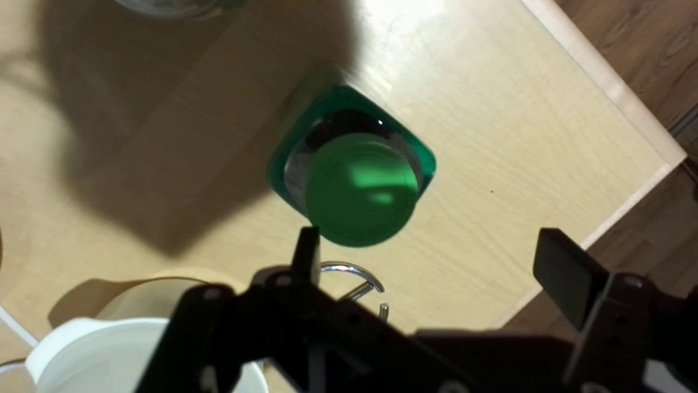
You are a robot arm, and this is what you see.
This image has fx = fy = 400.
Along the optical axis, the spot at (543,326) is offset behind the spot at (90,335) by 131 cm.
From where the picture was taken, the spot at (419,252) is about 45 cm away.
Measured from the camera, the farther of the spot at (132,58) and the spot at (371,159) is the spot at (132,58).
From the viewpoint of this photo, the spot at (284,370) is 11 cm away.
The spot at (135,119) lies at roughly 36 cm from the camera.
